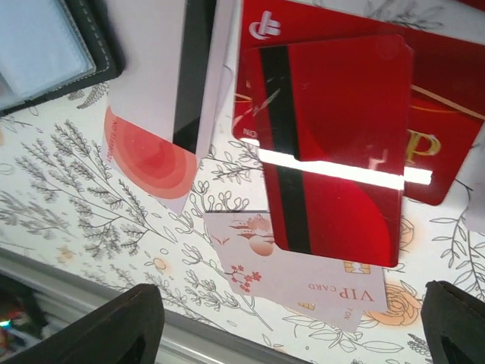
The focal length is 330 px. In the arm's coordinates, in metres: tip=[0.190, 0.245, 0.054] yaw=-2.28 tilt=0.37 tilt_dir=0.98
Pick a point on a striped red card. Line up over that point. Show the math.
Striped red card: pixel (330, 152)
Where the gripper would land: (337, 217)
Gap right in the image ~ -0.004 m
Gap up in the image ~ 0.028 m
Image right, in the arm's axes = (cos(yaw), sin(yaw)) = (cos(-2.28), sin(-2.28)) = (-0.651, -0.759)
Image up, in the arm's axes = (-sin(yaw), cos(yaw)) = (0.759, -0.651)
Move = gap right * image right + gap up * image up = -0.004 * (-0.651, -0.759) + 0.028 * (0.759, -0.651) = (0.024, -0.015) m
Goal = tip + move = (0.190, 0.245) + (0.024, -0.015) = (0.214, 0.230) m
Length of the move = sqrt(0.024**2 + (-0.015)**2) = 0.028 m
Lined up before the move (within 0.02 m)? 0.028 >= 0.02, so no
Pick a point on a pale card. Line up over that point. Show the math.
Pale card: pixel (308, 288)
Where the gripper would land: (337, 217)
Gap right in the image ~ -0.015 m
Gap up in the image ~ -0.047 m
Image right, in the arm's axes = (cos(yaw), sin(yaw)) = (cos(-2.28), sin(-2.28)) = (-0.651, -0.759)
Image up, in the arm's axes = (-sin(yaw), cos(yaw)) = (0.759, -0.651)
Move = gap right * image right + gap up * image up = -0.015 * (-0.651, -0.759) + (-0.047) * (0.759, -0.651) = (-0.026, 0.042) m
Goal = tip + move = (0.190, 0.245) + (-0.026, 0.042) = (0.164, 0.287) m
Length of the move = sqrt((-0.026)**2 + 0.042**2) = 0.049 m
Lined up before the move (within 0.02 m)? 0.049 >= 0.02, so no
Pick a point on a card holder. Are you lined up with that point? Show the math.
Card holder: pixel (20, 45)
Where the gripper would land: (337, 217)
Gap right in the image ~ -0.145 m
Gap up in the image ~ 0.066 m
Image right, in the arm's axes = (cos(yaw), sin(yaw)) = (cos(-2.28), sin(-2.28)) = (-0.651, -0.759)
Image up, in the arm's axes = (-sin(yaw), cos(yaw)) = (0.759, -0.651)
Move = gap right * image right + gap up * image up = -0.145 * (-0.651, -0.759) + 0.066 * (0.759, -0.651) = (0.144, 0.067) m
Goal = tip + move = (0.190, 0.245) + (0.144, 0.067) = (0.334, 0.312) m
Length of the move = sqrt(0.144**2 + 0.067**2) = 0.159 m
Lined up (within 0.02 m)? 0.159 >= 0.02, so no
